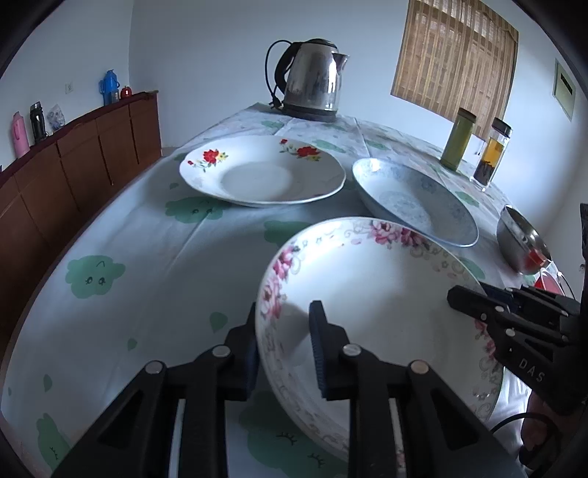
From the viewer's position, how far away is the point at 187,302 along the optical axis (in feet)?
0.436

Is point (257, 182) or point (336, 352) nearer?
point (336, 352)

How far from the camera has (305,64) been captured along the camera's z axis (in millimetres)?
436

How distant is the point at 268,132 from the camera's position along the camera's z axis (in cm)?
39.1

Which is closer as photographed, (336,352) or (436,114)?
(336,352)

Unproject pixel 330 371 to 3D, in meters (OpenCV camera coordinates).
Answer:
(0.015, 0.043, 0.071)

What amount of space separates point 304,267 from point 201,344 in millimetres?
80

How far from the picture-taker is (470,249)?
21.7 centimetres

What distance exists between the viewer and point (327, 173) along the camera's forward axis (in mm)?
242

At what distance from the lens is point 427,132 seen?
1.463m

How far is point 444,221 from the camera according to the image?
9.40 inches

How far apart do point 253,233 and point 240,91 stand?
1.941 meters

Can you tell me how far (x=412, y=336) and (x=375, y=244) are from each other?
0.078 meters

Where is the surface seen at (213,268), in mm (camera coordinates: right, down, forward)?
(-53, 12, 155)

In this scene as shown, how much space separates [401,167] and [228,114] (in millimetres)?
1932

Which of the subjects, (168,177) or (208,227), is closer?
(208,227)

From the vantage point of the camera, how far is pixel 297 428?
0.294 ft

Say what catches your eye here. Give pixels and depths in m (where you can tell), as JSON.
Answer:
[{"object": "clear tea bottle", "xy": [493, 153]}, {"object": "red-flowered plate", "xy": [263, 173], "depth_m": 0.256}, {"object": "brown sideboard", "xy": [73, 162]}, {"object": "steel kettle", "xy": [312, 79], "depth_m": 0.460}, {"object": "blue-patterned plate", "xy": [415, 202], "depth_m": 0.261}, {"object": "table", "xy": [154, 265], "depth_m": 0.149}]
